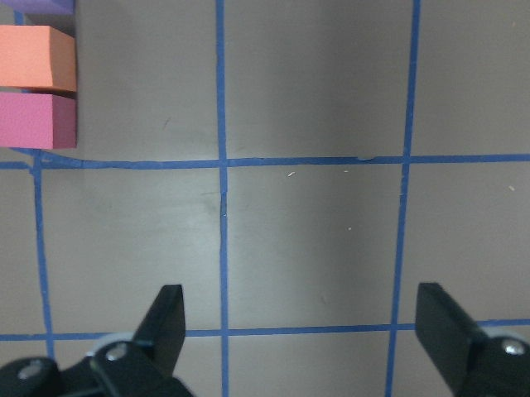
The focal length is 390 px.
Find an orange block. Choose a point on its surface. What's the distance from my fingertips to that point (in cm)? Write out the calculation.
Where the fingertips would meet: at (299, 291), depth ≈ 15.9 cm
Orange block: at (37, 54), depth ≈ 40.9 cm
Ahead = object depth − fingertip depth = 40.9 − 15.9 = 25.0 cm
Right of the fingertips ≈ -26.0 cm
Down from the fingertips ≈ -19.1 cm
Straight-line distance = √(ahead² + right² + down²) = √(25.0² + (-26.0)² + (-19.1)²) = 40.8 cm
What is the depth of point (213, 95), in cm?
48.3
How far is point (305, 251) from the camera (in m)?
0.526
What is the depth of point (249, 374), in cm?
55.6
